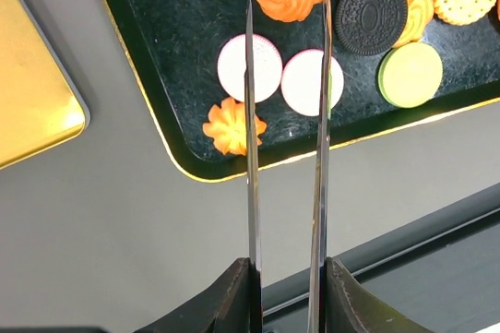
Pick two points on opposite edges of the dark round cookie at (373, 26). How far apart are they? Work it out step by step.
Physical span ≈ 4.5 cm
Edges: (335, 26), (404, 26)
Span in the image = 404 - 335 = 69 px
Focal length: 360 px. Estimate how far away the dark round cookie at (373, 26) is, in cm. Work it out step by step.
Distance from the camera = focal length × physical span / span in the image = 360 × 4.5 / 69 = 23.5 cm
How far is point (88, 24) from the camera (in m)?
0.24
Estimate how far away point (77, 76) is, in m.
0.25
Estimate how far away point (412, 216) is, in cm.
32.2
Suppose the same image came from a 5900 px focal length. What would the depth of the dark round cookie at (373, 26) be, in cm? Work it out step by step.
Distance from the camera = focal length × physical span / span in the image = 5900 × 4.5 / 69 = 384.8 cm
